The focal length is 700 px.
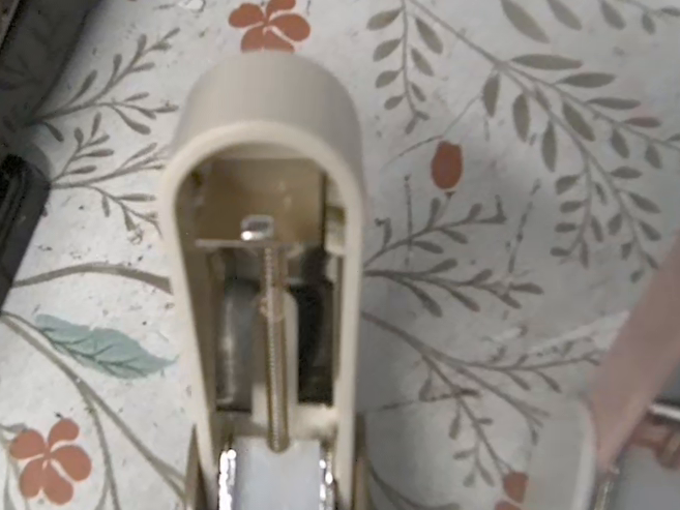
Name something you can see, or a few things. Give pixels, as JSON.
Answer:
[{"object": "cream stapler", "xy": [275, 307]}]

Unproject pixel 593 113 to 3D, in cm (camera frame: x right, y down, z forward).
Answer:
(4.9, -2.6, 14.8)

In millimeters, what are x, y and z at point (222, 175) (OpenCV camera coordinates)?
(-13, -8, 72)

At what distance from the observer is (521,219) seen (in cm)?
14.1

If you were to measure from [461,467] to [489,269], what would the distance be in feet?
0.12

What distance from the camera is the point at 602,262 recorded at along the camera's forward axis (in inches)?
5.48

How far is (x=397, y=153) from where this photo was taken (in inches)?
5.70

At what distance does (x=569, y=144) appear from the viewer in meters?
0.15

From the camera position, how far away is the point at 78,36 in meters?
0.15

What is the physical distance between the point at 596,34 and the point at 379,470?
94 millimetres

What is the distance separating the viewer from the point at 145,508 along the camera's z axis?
124 millimetres

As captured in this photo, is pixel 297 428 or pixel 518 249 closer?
pixel 297 428

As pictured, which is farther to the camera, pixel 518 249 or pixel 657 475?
pixel 518 249

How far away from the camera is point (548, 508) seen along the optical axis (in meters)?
0.11

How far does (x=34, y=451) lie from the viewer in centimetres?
12.5

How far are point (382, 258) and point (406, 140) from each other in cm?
2.4

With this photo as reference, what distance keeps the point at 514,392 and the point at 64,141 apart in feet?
0.34
